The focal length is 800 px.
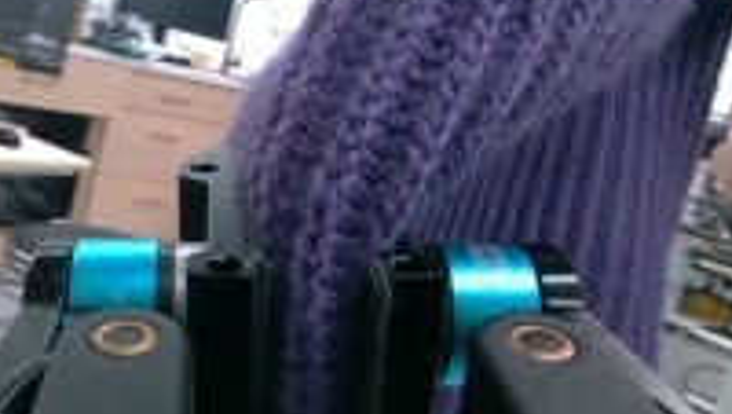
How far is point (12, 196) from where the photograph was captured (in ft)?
9.260

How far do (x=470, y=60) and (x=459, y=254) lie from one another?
0.022m

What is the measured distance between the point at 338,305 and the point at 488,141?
27 mm

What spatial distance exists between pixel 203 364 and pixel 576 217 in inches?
3.78

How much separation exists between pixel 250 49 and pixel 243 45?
0.197ft

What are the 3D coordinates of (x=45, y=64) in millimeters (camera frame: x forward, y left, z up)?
(1927, 820, 368)

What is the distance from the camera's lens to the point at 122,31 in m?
3.130

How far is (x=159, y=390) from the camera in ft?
0.215

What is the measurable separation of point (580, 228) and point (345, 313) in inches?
3.28

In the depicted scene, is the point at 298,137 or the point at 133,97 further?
the point at 133,97

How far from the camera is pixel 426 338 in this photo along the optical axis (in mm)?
88

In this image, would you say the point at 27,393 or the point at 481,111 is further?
the point at 481,111

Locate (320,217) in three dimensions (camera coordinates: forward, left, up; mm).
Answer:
(91, 5, -1)

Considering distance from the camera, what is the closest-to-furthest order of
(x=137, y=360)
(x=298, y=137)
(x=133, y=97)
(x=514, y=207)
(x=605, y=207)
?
(x=137, y=360) → (x=298, y=137) → (x=514, y=207) → (x=605, y=207) → (x=133, y=97)

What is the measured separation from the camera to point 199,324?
0.084 m

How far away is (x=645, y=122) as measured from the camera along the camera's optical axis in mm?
163

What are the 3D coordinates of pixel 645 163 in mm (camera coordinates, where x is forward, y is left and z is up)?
(170, -54, 9)

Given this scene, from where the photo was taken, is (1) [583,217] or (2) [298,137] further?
(1) [583,217]

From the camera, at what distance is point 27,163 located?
61.98 inches

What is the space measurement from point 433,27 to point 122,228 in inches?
126.97

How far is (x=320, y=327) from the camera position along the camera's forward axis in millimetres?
93

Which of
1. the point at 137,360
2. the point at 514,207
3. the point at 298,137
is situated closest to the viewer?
the point at 137,360

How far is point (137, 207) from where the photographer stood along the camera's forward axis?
10.425 ft
